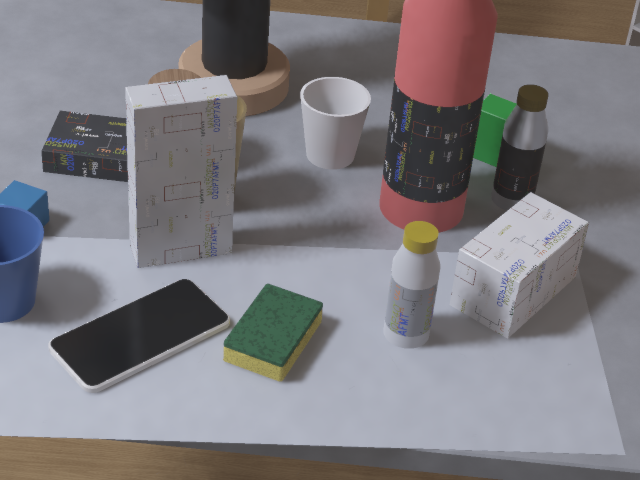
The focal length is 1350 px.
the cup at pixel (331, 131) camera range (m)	1.4
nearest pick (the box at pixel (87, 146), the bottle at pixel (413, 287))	bottle
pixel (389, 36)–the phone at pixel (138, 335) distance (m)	0.6
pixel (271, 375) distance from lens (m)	1.2
